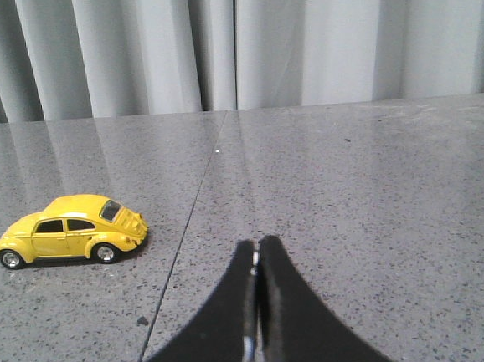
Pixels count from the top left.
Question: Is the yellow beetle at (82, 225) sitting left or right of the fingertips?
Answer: Left

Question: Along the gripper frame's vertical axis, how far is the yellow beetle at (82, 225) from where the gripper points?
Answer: 77 mm down

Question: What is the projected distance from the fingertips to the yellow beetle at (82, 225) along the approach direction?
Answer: 158 mm

